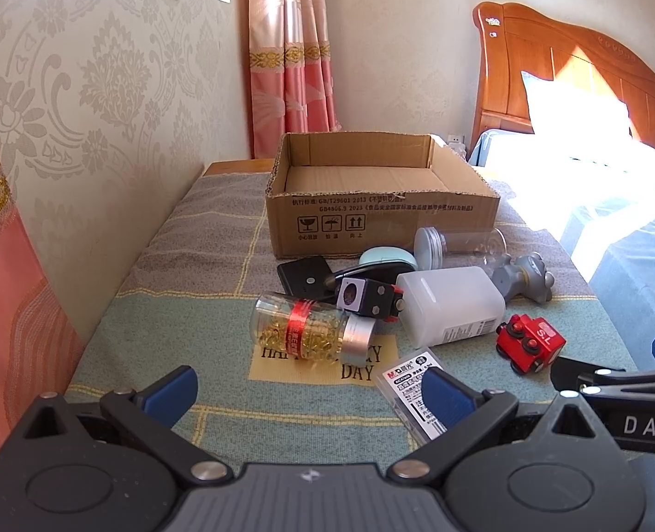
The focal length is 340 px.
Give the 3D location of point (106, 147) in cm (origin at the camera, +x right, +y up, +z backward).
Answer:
(-23.4, 13.2, -29.8)

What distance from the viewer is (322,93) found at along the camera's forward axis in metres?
1.084

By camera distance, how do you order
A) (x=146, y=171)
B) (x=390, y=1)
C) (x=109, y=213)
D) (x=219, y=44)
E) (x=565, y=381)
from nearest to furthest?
(x=565, y=381) < (x=109, y=213) < (x=146, y=171) < (x=219, y=44) < (x=390, y=1)

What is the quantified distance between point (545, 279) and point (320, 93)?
3.343 feet

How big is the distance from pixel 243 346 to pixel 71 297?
17.1 centimetres

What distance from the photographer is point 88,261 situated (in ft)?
0.919

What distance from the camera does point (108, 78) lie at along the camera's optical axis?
277mm

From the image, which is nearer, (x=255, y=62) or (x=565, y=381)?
(x=565, y=381)

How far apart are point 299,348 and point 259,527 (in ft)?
0.679

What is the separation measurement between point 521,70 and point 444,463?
1.639 metres

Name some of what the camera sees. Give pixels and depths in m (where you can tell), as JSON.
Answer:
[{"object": "clear empty jar", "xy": [459, 245]}, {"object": "black cube toy", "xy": [366, 296], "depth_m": 0.254}, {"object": "open cardboard box", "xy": [382, 222], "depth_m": 0.349}, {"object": "white plastic bottle", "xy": [450, 303], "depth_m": 0.261}, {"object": "flat refill case", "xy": [410, 383], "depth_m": 0.237}, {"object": "capsule jar", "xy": [309, 328], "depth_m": 0.244}]

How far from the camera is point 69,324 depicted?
0.243 meters

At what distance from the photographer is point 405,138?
53.4cm

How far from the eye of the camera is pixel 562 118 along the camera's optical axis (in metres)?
1.145

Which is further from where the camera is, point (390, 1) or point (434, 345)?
point (390, 1)

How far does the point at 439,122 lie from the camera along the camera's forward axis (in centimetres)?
149.2

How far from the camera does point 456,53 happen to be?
1.273 m

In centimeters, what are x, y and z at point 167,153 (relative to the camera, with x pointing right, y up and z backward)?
(-23.6, 17.1, -45.6)
